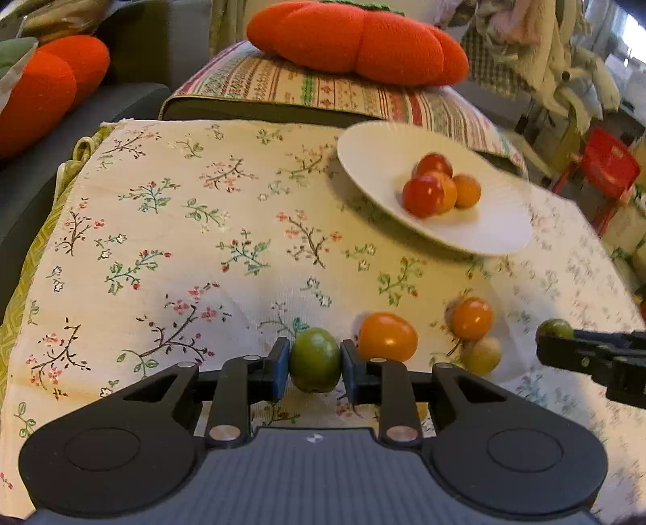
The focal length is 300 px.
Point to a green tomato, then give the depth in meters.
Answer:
[315, 358], 0.135 meters

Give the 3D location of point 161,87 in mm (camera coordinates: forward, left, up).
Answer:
(375, 251, 310)

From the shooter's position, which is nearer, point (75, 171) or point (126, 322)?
point (126, 322)

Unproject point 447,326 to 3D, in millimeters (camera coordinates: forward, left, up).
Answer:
(203, -97, -37)

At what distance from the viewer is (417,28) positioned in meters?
0.287

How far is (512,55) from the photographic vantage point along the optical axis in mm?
683

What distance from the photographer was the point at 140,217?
218 mm

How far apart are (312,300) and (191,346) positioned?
8.4cm

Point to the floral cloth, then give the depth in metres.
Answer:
(181, 242), 0.213 metres

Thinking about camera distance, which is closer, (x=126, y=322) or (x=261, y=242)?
(x=126, y=322)

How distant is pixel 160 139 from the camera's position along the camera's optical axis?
10.37 inches

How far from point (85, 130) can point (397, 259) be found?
379 mm

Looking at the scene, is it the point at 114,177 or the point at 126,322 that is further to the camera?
the point at 114,177

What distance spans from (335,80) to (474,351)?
37.5 centimetres

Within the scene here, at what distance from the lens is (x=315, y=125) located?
334 millimetres

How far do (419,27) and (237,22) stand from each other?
157.4 cm

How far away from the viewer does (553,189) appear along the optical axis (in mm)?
1087

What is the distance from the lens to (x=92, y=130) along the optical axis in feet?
0.837

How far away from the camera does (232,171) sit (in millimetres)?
272
